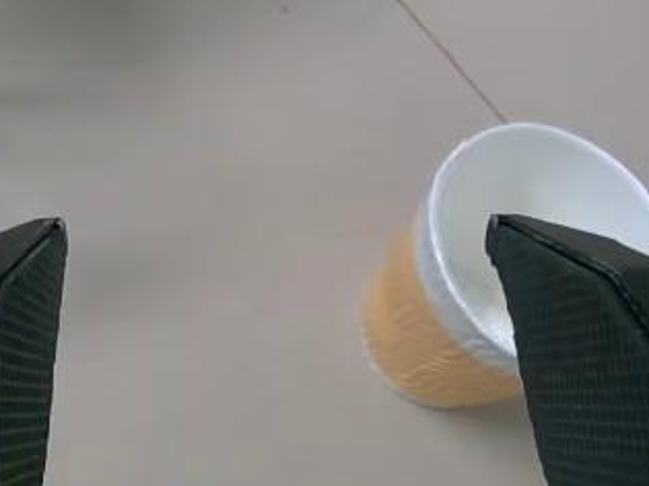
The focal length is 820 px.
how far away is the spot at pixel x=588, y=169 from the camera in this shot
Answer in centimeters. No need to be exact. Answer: 26 cm
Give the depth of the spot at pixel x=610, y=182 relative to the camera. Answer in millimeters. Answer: 257 mm
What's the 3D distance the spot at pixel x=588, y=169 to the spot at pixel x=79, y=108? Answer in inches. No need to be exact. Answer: 7 in
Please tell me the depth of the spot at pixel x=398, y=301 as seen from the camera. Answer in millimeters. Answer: 263 mm
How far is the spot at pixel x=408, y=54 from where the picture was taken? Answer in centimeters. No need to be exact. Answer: 35 cm
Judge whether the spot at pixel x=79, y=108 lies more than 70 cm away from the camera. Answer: No
